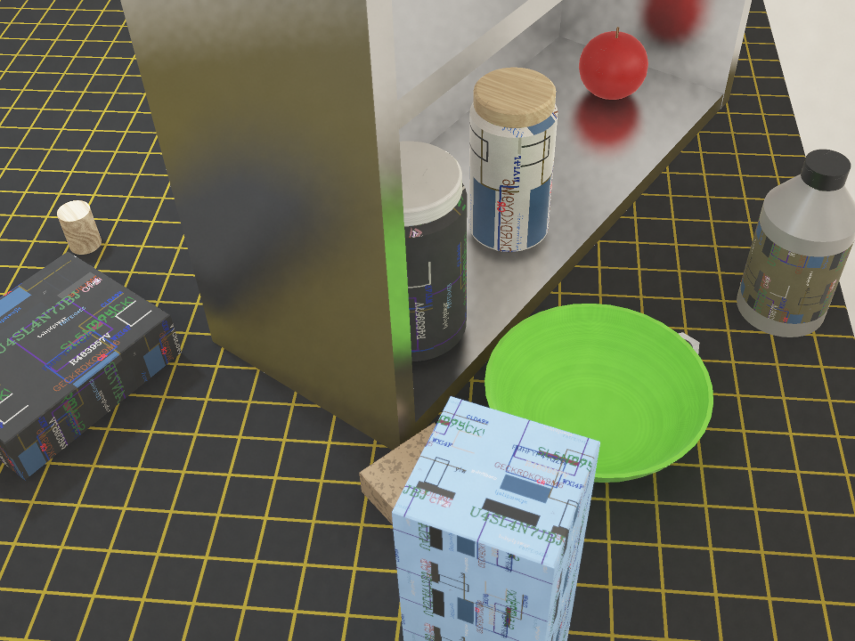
Q1. camera to the box near x=71, y=357 distance pls
A1. about 27.8 inches

Q2. Say the depth of pixel x=570, y=238.
A2. about 32.1 inches

Q3. 75 inches: is the cylinder near x=79, y=227 farther than that from the camera?
A3. no

Q4. Is the gap between the camera and the bowl near x=605, y=385 smaller than 60 inches?
A4. yes

